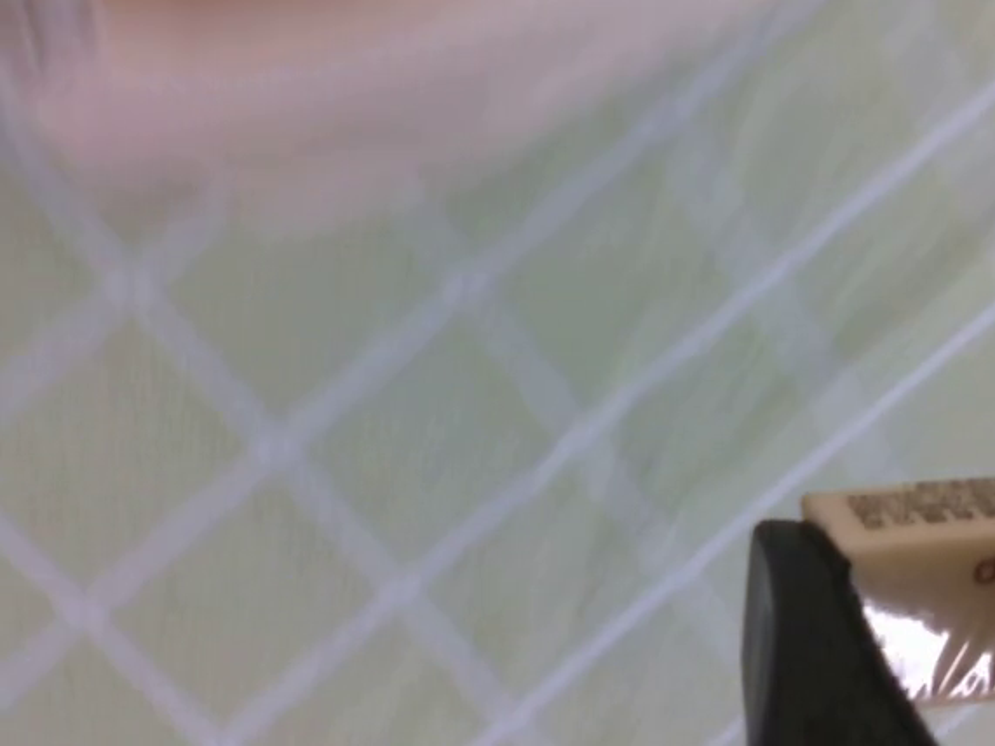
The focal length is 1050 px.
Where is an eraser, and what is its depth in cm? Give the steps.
Position in the image: (985, 576)
Edge pixels: (956, 481), (972, 700)
Size in pixels = √((972 − 956)² + (700 − 481)²) = 220 px
Physical size ≈ 2.2 cm
Distance from the camera = focal length × physical size ÷ size in pixels = 1050 × 2.2 ÷ 220 = 10.5 cm
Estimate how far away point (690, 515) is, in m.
0.240
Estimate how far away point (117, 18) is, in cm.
19.2
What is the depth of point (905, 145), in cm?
23.3
